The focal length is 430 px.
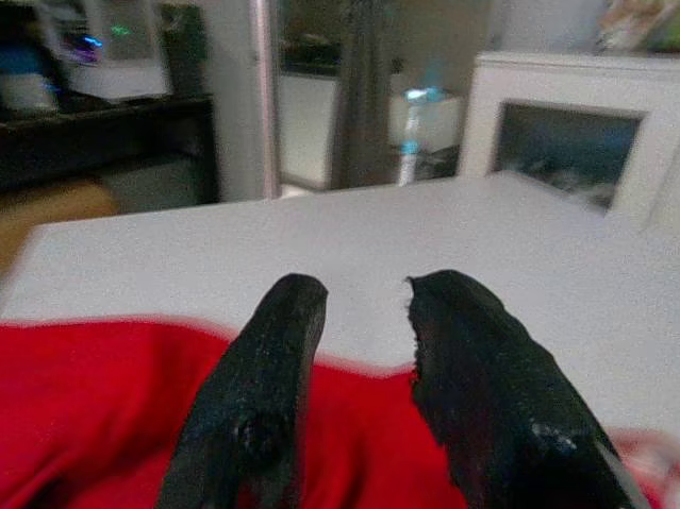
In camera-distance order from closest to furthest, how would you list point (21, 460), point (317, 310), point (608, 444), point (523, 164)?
point (608, 444)
point (317, 310)
point (21, 460)
point (523, 164)

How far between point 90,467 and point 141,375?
0.135ft

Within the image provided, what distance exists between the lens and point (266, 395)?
60mm

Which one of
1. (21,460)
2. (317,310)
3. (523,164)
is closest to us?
(317,310)

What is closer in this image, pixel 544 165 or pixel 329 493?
pixel 329 493

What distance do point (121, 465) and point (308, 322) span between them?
0.17 metres

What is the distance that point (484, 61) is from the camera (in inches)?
33.08

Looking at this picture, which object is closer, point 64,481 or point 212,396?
point 212,396

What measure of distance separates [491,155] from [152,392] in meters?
0.84

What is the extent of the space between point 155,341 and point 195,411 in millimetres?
179

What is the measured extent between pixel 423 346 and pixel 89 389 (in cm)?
17.4

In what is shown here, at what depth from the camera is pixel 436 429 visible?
0.285 feet

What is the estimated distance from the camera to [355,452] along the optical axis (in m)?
0.21

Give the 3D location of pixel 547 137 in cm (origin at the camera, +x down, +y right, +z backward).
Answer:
(-24.2, 42.9, -87.5)

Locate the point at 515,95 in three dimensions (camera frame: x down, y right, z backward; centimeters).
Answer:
(-31.4, 34.5, -83.1)

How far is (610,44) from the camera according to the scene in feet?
3.03

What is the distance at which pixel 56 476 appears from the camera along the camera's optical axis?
178 millimetres

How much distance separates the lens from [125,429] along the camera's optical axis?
18.7 centimetres

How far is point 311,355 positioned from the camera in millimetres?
78

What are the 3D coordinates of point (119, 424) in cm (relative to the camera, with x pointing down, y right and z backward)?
(7.5, -9.7, -18.5)

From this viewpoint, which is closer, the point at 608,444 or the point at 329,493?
the point at 608,444

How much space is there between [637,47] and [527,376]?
112.9 centimetres

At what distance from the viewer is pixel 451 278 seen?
92mm
